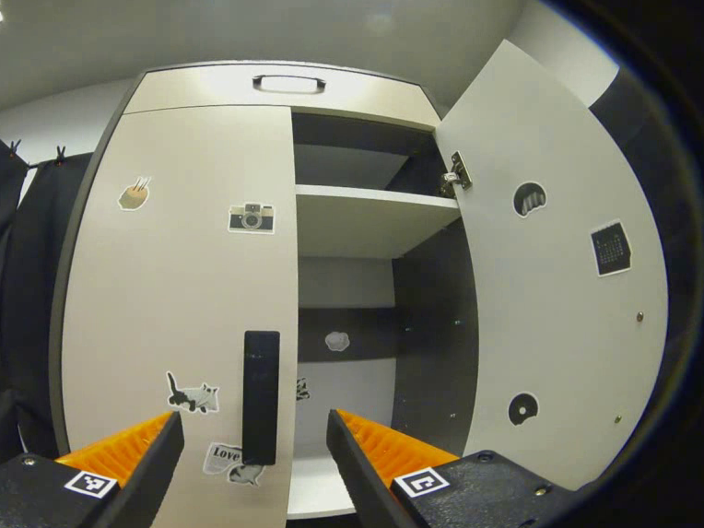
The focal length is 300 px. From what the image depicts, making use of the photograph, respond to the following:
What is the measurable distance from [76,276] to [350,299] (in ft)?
1.59

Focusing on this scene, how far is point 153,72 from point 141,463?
647mm

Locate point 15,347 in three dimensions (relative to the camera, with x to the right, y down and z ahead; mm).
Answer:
(-1014, 316, 416)

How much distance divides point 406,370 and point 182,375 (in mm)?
437

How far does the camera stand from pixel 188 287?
25.6 centimetres

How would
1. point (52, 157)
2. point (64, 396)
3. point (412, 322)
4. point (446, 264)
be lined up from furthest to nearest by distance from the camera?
point (52, 157) → point (412, 322) → point (446, 264) → point (64, 396)

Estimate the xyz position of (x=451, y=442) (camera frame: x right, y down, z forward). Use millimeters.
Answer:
(180, 295, 358)

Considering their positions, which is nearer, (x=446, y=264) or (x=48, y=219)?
(x=446, y=264)

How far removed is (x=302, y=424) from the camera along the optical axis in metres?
0.52

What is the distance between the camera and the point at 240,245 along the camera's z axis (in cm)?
28.7

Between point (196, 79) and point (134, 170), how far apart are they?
25.1 cm

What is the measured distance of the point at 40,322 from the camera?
50.6 cm

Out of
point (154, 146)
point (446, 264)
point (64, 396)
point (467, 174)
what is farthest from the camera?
point (446, 264)

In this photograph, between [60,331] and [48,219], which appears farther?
[48,219]

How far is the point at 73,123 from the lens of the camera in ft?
3.38

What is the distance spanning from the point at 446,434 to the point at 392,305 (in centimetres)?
32.6

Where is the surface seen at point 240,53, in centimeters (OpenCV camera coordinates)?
(-57.7, -161.7, 139.8)

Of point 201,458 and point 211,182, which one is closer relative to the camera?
point 201,458

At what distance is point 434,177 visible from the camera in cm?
46.5

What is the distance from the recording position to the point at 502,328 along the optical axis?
31.8cm

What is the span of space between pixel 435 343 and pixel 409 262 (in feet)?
0.61

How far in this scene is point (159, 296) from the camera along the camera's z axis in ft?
0.80

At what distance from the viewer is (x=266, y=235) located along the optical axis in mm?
300
